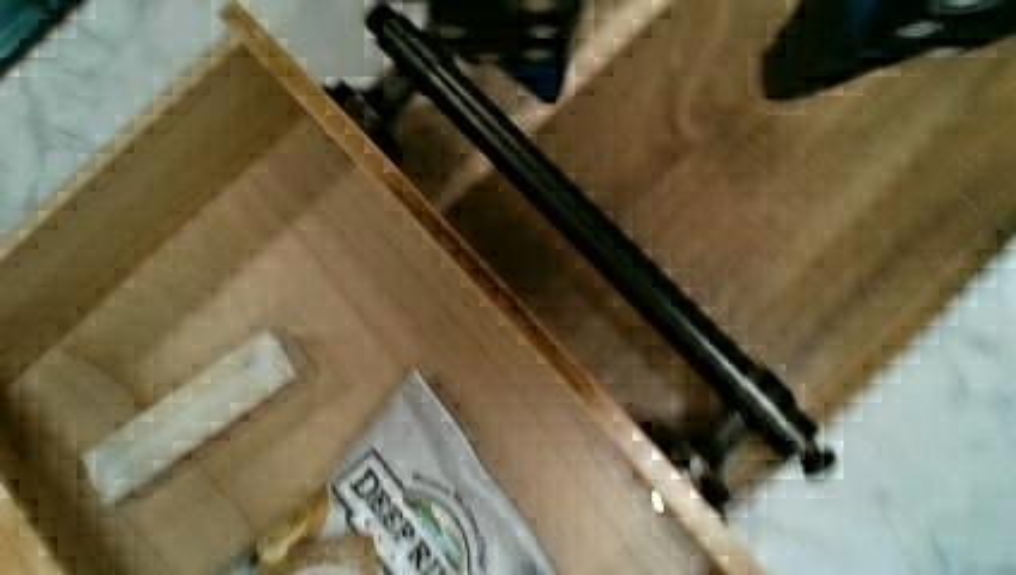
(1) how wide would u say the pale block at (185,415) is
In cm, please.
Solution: 3.0 centimeters.
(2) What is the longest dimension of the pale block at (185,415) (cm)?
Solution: 11.9 centimeters.
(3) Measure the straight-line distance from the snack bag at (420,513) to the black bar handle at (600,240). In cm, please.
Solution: 15.8 centimeters.
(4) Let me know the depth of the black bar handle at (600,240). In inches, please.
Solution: 13.5 inches.
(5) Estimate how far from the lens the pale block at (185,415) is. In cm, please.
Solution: 38.0 centimeters.
